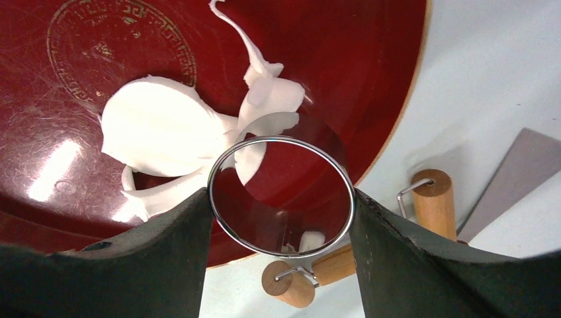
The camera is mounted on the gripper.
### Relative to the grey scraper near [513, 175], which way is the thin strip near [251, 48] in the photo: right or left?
left

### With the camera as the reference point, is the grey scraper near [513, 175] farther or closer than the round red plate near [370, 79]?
farther

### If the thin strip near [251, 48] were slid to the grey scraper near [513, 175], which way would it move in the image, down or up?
down

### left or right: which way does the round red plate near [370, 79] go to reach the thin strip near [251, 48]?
left

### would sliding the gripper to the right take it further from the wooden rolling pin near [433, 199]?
nope

